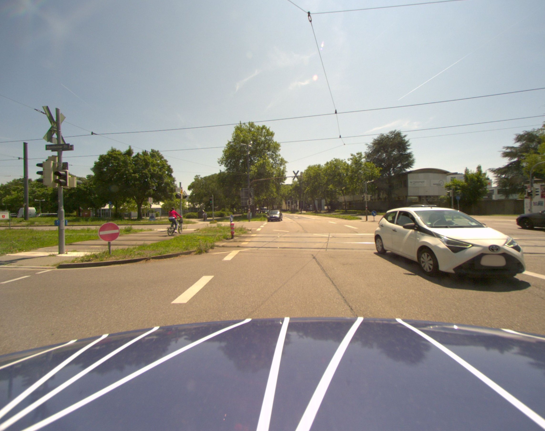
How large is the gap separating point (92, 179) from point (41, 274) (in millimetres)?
44583

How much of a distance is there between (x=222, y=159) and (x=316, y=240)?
35612 mm

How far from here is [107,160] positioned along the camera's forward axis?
35206mm

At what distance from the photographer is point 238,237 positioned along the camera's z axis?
12.6 m

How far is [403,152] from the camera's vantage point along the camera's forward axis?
144 feet

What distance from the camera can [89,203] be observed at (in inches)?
1934

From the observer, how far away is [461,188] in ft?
106

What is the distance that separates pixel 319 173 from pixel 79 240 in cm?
5817

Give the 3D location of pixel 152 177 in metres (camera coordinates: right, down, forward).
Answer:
(-19.84, -6.30, 37.71)

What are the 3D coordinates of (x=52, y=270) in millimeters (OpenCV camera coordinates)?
(-6144, 1535, 6653)

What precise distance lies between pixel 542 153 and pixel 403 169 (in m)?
19.6

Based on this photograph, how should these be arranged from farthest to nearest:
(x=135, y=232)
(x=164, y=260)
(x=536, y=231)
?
(x=135, y=232) → (x=536, y=231) → (x=164, y=260)

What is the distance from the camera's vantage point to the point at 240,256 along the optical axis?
774cm

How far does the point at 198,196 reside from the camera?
62.4m

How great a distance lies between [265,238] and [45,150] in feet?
30.6

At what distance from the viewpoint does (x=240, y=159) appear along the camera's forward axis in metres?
41.5

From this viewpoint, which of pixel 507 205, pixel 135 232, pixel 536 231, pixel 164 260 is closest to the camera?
pixel 164 260

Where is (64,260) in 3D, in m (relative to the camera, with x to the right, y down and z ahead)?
(-7.05, 1.53, 8.03)

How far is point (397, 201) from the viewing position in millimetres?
48777

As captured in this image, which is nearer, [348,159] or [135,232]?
[135,232]

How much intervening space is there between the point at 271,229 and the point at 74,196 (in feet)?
187

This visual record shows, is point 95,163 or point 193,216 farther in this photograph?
point 193,216

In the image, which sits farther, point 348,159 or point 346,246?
point 348,159
